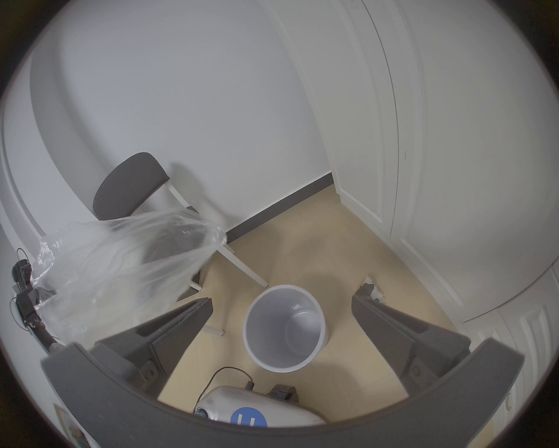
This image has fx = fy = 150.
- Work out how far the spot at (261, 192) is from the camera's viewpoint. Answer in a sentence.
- It's roughly 36 inches from the lens.
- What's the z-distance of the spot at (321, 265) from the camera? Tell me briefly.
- 26 inches, roughly.
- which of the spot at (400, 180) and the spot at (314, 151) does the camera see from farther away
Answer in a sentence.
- The more distant is the spot at (314, 151).
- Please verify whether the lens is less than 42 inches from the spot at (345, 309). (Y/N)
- Y
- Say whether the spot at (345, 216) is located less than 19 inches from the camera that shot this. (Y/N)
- N
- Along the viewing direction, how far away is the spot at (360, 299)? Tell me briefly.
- Around 3 inches.
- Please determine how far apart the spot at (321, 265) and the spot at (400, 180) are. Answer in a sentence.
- I'd say 19 inches.
